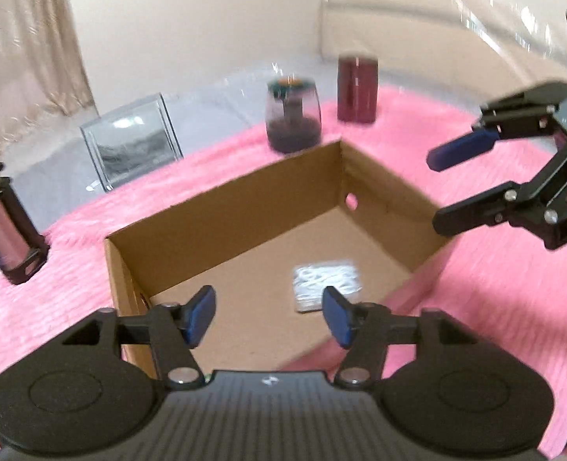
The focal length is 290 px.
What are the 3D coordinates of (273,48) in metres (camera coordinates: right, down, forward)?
(-0.041, -0.909, 1.259)

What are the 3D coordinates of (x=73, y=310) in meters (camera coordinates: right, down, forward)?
(-0.328, 0.130, 0.360)

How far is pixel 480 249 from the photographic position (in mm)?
395

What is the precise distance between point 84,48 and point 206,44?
53.7 centimetres

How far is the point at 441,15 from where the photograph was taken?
83.2 centimetres

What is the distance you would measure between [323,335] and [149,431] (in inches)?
12.32

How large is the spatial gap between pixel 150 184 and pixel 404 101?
81.6 cm

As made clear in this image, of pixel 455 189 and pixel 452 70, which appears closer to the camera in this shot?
pixel 455 189

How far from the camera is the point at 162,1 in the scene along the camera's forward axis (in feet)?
2.720

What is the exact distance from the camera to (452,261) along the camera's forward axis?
0.383 m

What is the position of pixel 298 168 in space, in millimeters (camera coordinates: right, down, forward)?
(20, -82, 378)

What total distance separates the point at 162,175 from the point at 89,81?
0.713 meters

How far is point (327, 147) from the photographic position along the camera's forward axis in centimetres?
38.2

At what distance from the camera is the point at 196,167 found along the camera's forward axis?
0.609 meters

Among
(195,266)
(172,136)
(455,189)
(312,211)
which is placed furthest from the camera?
(172,136)

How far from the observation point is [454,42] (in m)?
0.855

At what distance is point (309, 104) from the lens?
0.579m

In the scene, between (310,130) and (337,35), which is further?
(337,35)

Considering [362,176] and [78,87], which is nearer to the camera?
[362,176]

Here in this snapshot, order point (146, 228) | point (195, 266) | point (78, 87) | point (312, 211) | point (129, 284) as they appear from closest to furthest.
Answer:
point (129, 284), point (146, 228), point (195, 266), point (312, 211), point (78, 87)

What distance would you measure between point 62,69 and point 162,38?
0.851 metres

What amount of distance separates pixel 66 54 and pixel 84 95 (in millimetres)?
304

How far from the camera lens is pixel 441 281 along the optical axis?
36.1 centimetres
